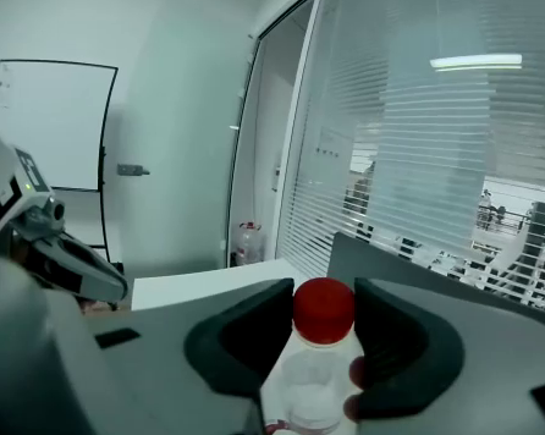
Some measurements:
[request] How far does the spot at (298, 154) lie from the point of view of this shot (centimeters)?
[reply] 82.0
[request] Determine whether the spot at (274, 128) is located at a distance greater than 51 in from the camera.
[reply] Yes
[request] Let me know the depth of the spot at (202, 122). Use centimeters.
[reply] 139.2
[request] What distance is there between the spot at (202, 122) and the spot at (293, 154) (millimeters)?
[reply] 1005
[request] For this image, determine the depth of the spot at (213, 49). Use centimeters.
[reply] 119.3
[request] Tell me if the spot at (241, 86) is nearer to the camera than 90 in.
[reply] Yes
